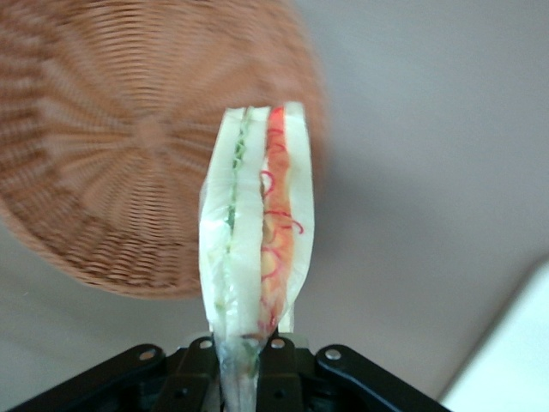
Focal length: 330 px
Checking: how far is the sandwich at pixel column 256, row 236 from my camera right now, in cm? 13.0 cm
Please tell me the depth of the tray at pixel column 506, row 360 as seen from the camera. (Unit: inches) 13.9 in
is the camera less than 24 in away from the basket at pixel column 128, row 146 Yes
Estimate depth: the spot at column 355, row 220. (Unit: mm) 320 mm
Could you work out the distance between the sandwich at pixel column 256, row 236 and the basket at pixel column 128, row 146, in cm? 22.6 cm
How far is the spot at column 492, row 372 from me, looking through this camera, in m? 0.359 m
